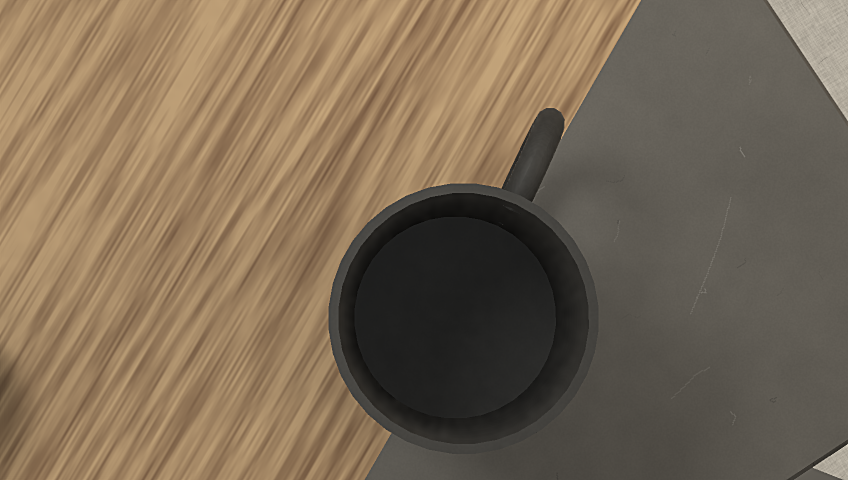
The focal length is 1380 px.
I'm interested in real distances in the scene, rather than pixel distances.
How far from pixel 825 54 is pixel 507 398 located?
3.450ft

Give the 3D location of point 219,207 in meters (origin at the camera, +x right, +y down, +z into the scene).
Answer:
(-0.078, -0.012, 0.530)

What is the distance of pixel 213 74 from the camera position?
0.533 meters

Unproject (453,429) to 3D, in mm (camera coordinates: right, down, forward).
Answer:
(10, 65, 471)

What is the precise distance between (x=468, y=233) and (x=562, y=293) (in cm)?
5.2

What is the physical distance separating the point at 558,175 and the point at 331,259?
0.093 m

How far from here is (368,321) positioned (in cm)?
52.4

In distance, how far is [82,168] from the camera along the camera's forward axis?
53.1cm

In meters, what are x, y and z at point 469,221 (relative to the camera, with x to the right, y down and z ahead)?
(0.017, -0.007, 0.526)

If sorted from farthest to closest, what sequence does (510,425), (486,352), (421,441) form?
(486,352)
(510,425)
(421,441)

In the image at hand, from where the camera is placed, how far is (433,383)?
0.522 meters

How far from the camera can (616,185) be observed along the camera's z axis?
531mm

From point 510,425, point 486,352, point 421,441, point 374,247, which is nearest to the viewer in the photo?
point 421,441

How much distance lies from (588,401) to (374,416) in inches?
5.22

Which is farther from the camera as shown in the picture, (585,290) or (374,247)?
(374,247)

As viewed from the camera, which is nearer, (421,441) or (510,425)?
(421,441)

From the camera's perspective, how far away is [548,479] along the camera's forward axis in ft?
1.722

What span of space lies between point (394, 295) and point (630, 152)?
0.348 feet

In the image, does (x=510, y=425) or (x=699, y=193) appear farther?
(x=699, y=193)

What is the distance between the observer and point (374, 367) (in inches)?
20.58

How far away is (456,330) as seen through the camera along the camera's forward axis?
1.718ft

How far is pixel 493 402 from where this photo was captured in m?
0.522

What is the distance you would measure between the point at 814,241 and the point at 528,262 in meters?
0.110
